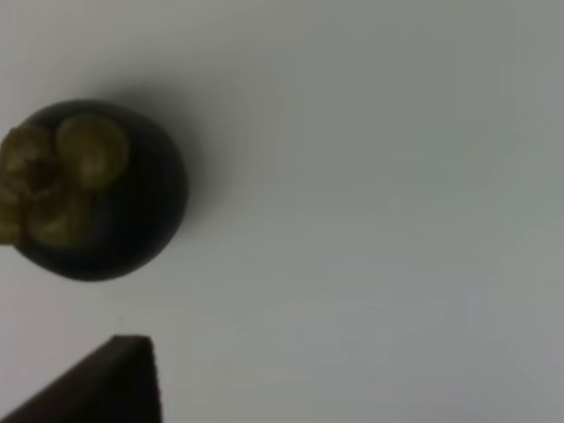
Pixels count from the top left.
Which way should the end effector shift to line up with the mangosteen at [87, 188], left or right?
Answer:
left
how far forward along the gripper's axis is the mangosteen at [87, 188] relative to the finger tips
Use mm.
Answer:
120 millimetres
